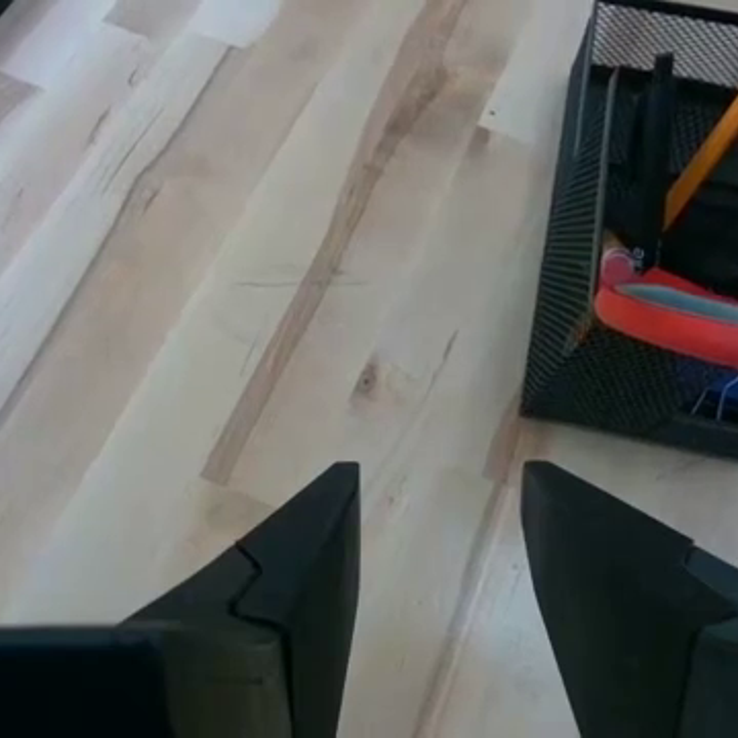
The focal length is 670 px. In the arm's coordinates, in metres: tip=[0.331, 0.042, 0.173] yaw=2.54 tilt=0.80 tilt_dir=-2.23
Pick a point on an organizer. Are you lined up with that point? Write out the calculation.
Organizer: pixel (607, 382)
Where the gripper would land if it went straight down: (386, 611)
Offset right in the picture: about 0.084 m
Offset up in the picture: about 0.078 m
Picture right, in the arm's axes = (cos(yaw), sin(yaw)) = (cos(2.54), sin(2.54)) = (-0.824, 0.566)
Picture up, in the arm's axes = (-sin(yaw), cos(yaw)) = (-0.566, -0.824)
Move = offset right * picture right + offset up * picture up = 0.084 * (-0.824, 0.566) + 0.078 * (-0.566, -0.824) = (-0.113, -0.017) m
New position = tip + move = (0.331, 0.042) + (-0.113, -0.017) = (0.218, 0.025) m
Length of the move = sqrt((-0.113)^2 + (-0.017)^2) = 0.114 m
Lined up (within 0.02 m)? 0.114 >= 0.02, so no
